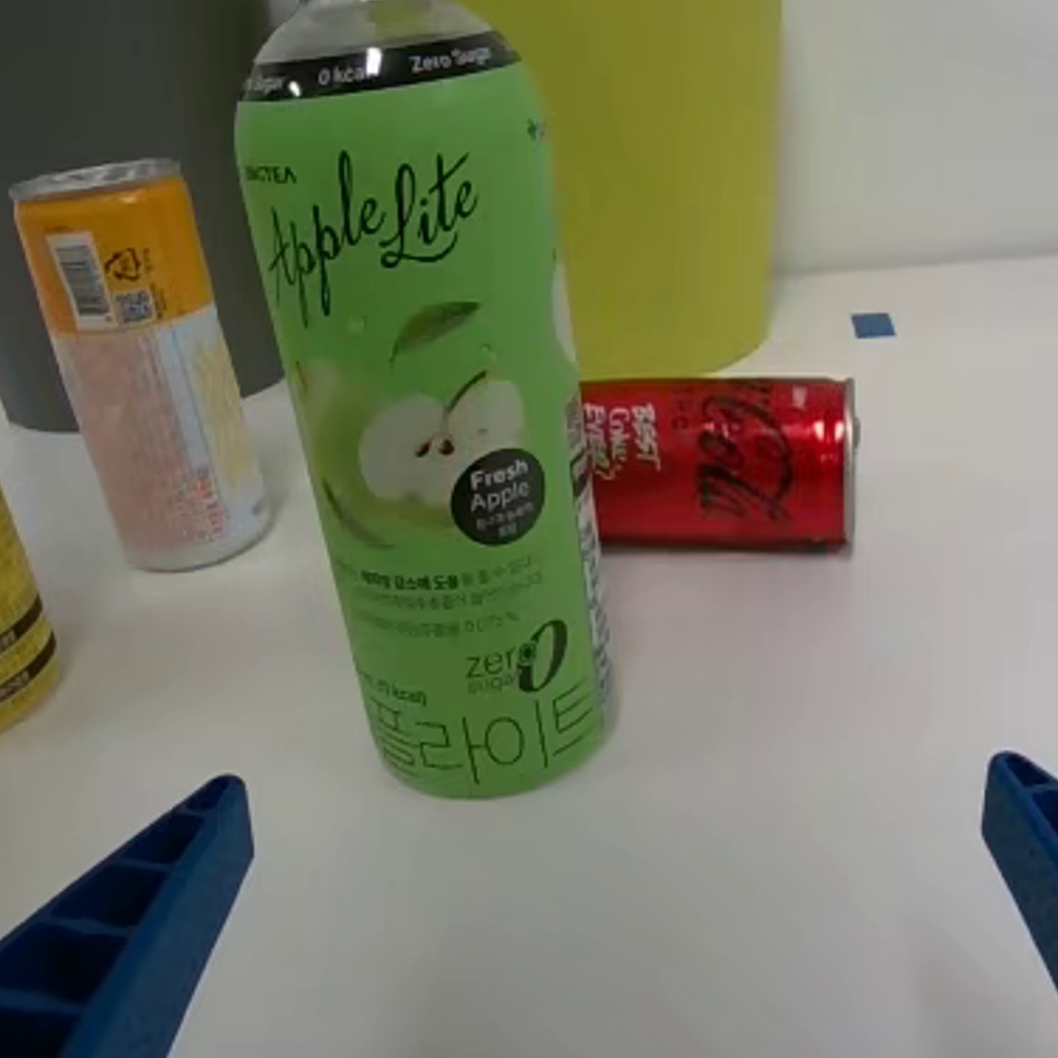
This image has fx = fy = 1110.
> Sliding the orange-yellow can at (122, 283) straight sideways in the image until it meets the green bottle at (399, 196), which direction would it travel: left or right?
(A) right
(B) left
A
> Would sliding the orange-yellow can at (122, 283) leftward in the image start closing the horizontal gap to the green bottle at (399, 196)?
(A) yes
(B) no
B
> If a printer prints this photo starting from its bottom edge, which of the orange-yellow can at (122, 283) or the red can at (734, 464) gets printed first?
(A) the red can
(B) the orange-yellow can
A
> When the red can at (734, 464) is dragged toward the photo's centre, which side of it trails, right or left?
(A) left
(B) right
B
> Suppose the photo is turned upside down. Does the orange-yellow can at (122, 283) end up nearer the top than the red can at (734, 464)?
(A) no
(B) yes
A
